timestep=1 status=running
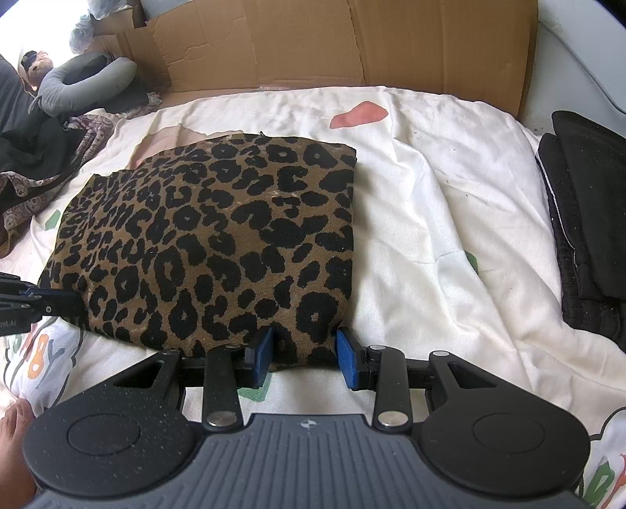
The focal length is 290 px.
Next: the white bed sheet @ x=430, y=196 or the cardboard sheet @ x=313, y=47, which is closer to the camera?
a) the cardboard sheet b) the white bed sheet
b)
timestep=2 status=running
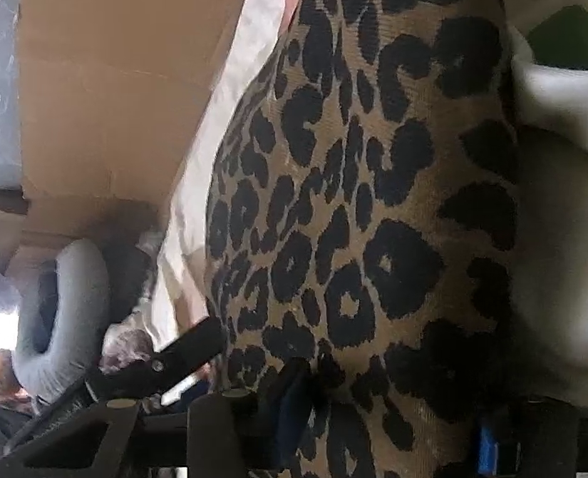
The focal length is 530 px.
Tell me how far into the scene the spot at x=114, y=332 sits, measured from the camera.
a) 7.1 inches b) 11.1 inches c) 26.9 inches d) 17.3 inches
c)
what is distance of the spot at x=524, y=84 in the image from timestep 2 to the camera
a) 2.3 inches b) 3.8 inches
b)
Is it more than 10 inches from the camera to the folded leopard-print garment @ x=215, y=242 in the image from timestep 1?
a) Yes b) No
b)
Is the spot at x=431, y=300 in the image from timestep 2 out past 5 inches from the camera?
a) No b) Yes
a)
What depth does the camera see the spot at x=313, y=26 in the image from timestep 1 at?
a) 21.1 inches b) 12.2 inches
b)
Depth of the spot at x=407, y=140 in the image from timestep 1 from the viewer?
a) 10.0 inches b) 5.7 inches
a)
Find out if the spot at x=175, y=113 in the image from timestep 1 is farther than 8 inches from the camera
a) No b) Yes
b)
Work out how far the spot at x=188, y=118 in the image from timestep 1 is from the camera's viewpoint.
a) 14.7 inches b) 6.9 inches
a)
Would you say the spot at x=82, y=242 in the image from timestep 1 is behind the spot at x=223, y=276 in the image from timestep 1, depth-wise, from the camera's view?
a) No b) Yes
b)
